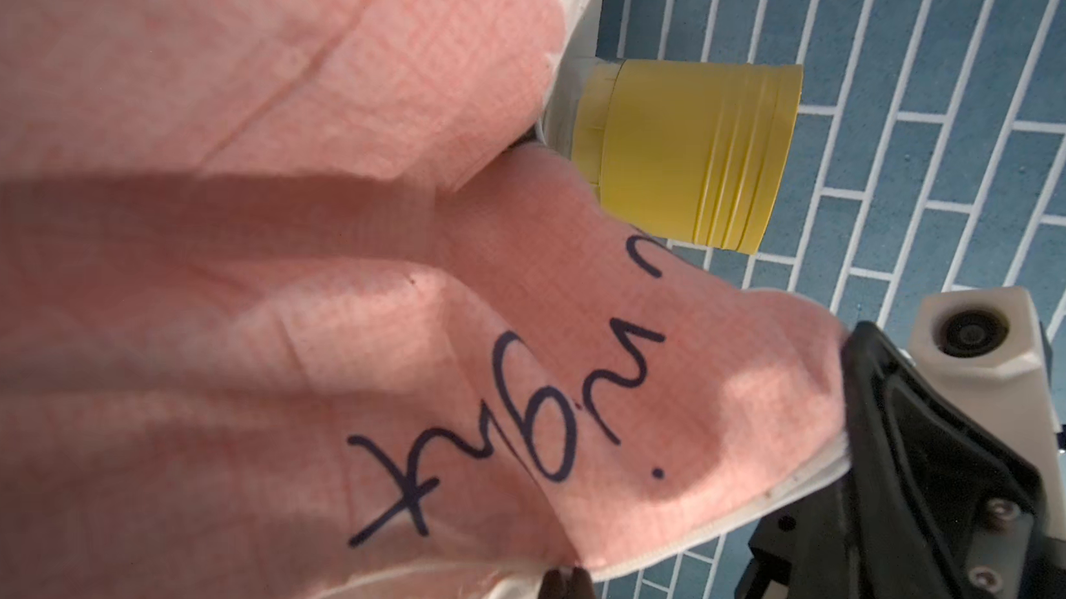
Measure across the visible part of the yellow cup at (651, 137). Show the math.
Physical span ≈ 13.3 cm
Edges: (575, 124), (785, 162)
Span in the image = sqrt((785 - 575)^2 + (162 - 124)^2) = 213 px
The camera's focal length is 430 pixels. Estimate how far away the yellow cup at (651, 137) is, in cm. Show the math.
Depth = focal length * physical span / span in the image = 430 * 13.3 / 213 = 26.8 cm
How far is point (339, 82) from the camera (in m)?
0.07
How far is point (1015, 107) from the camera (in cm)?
34.2
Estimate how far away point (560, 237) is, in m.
0.13
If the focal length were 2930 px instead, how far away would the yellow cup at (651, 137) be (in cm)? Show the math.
Depth = focal length * physical span / span in the image = 2930 * 13.3 / 213 = 183.0 cm
